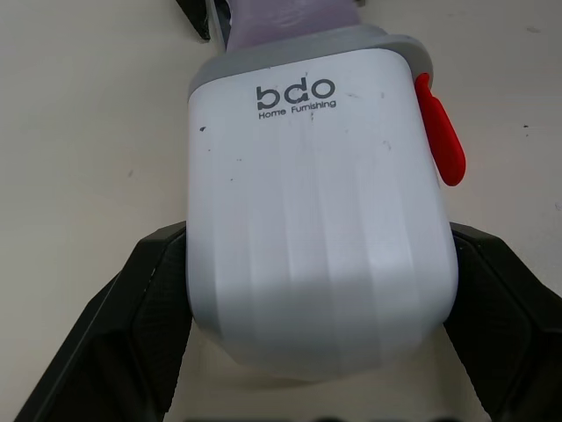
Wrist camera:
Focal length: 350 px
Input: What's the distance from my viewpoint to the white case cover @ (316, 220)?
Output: 7.0 cm
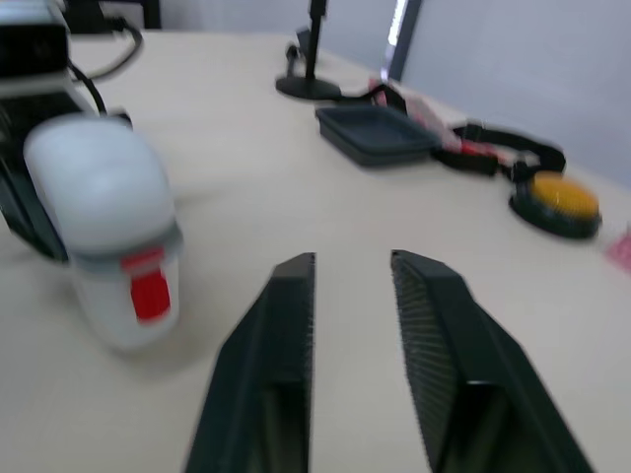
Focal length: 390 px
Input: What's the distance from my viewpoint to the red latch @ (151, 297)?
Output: 16.2 cm
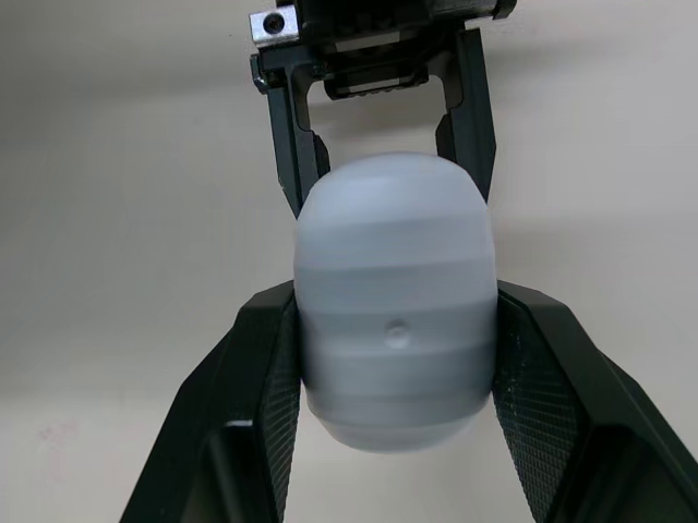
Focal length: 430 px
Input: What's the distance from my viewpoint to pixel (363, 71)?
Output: 15.8 cm
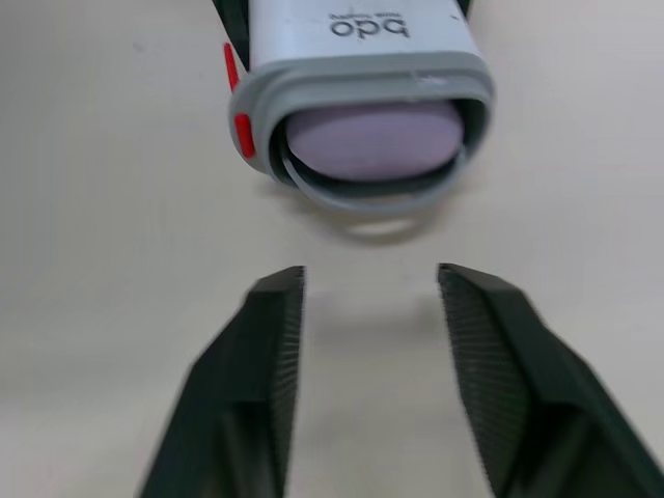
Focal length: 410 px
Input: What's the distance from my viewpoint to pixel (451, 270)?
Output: 10.8 cm
